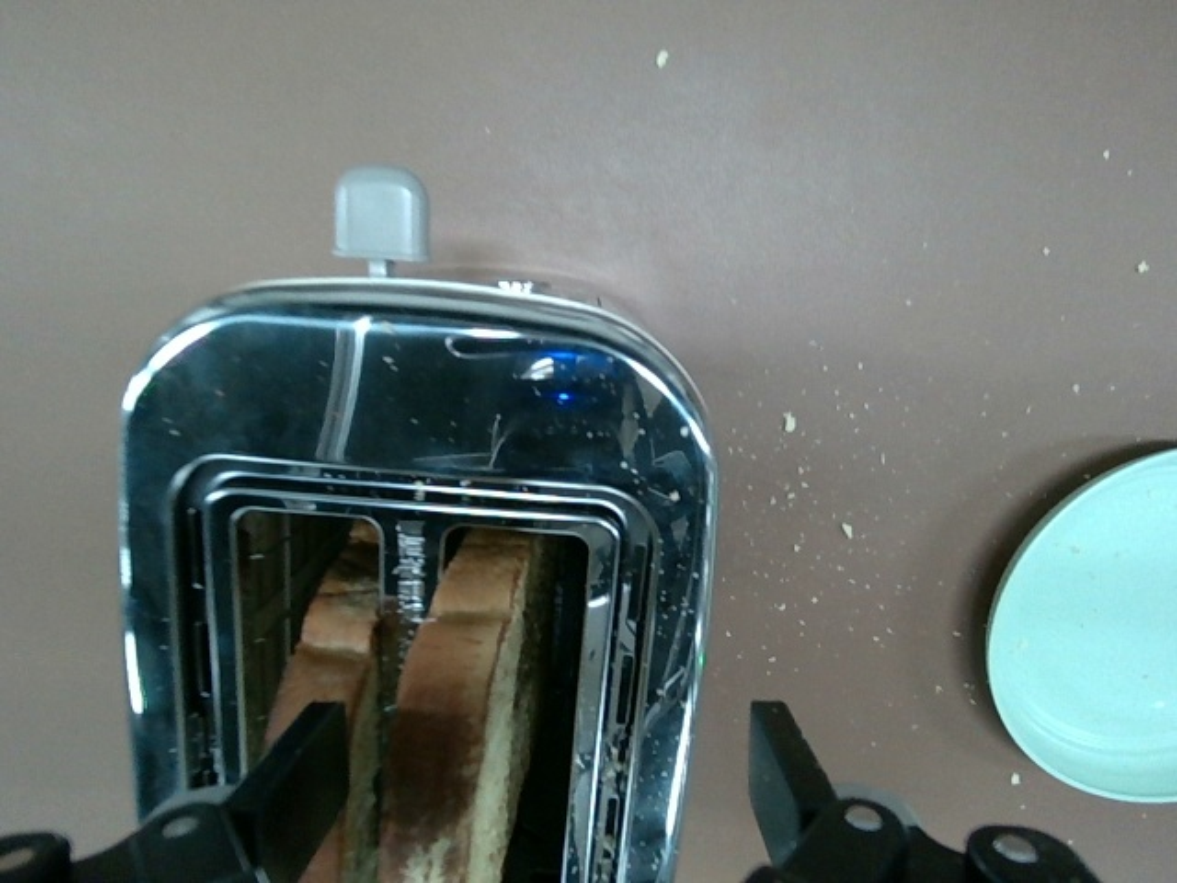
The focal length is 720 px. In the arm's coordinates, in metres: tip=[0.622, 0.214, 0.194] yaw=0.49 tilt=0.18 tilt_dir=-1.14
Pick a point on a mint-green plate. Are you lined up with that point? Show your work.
Mint-green plate: at (1080, 652)
Spot straight below the gripper: (557, 650)
Offset right in the image ≈ 0.268 m
Offset up in the image ≈ -0.108 m
Image right, in the arm's axes = (cos(yaw), sin(yaw)) = (cos(0.49), sin(0.49)) = (0.882, 0.471)
Image up, in the arm's axes = (-sin(yaw), cos(yaw)) = (-0.471, 0.882)
Move = offset right × image right + offset up × image up = 0.268 × (0.882, 0.471) + (-0.108) × (-0.471, 0.882) = (0.287, 0.031) m
New position = tip + move = (0.622, 0.214) + (0.287, 0.031) = (0.909, 0.245) m
Distance to move = √(0.287² + 0.031²) = 0.289 m
Lined up (within 0.02 m)? 0.289 ≥ 0.02, so no
